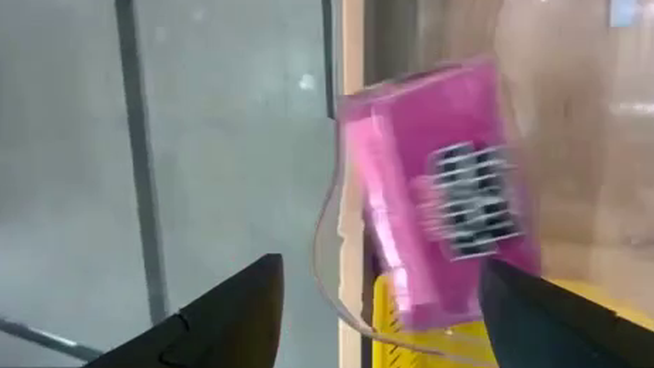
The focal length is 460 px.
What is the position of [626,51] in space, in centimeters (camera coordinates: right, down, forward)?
(13.5, -6.0, 20.2)

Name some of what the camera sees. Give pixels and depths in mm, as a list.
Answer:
- pink mini box (443, 213): 123 mm

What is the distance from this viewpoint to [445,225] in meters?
0.123

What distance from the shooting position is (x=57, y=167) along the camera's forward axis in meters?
1.724

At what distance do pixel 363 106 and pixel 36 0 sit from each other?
1871 millimetres

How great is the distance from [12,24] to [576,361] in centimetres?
206.8

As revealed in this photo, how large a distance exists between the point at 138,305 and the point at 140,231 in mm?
295

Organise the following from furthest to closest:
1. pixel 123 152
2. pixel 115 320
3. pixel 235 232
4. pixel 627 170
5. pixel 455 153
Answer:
pixel 115 320
pixel 123 152
pixel 235 232
pixel 627 170
pixel 455 153

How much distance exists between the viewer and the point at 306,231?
4.212ft

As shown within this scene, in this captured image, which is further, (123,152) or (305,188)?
(123,152)

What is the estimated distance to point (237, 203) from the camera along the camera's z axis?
4.516ft

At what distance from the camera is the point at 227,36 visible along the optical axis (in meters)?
1.271

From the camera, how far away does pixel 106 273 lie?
5.662 feet

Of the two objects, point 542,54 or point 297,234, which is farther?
point 297,234

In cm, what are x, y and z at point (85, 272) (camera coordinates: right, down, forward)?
(-93.1, 34.2, 178.1)

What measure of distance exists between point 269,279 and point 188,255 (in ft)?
4.929

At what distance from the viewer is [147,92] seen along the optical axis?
4.750ft

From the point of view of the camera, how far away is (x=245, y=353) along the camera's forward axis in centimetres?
7.7
